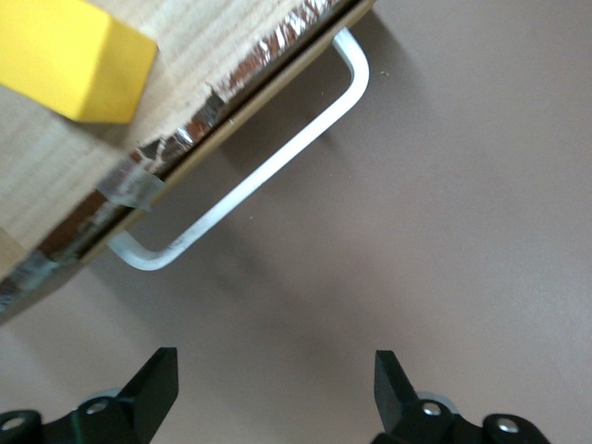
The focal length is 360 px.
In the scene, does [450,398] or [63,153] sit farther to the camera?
[450,398]

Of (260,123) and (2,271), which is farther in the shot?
(260,123)

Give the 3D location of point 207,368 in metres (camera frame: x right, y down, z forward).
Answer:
(-0.097, 0.152, 0.380)

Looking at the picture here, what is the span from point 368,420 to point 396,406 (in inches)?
12.07

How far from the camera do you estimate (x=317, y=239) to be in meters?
0.341

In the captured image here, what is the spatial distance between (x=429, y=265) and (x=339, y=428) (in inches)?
8.04

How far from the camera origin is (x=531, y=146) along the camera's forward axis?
309 millimetres

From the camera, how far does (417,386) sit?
0.366m

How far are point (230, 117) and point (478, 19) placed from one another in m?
0.246

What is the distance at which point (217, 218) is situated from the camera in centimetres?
19.5

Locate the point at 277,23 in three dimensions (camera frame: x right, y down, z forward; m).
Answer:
(-0.008, -0.077, 0.135)

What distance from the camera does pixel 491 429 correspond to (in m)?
0.095

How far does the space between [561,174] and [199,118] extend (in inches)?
12.34

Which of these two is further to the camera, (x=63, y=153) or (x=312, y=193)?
(x=312, y=193)

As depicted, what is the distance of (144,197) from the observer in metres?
0.164

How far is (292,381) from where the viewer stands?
37.6cm

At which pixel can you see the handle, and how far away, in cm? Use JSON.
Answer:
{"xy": [251, 181], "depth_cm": 18.8}

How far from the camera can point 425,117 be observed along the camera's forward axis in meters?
0.309
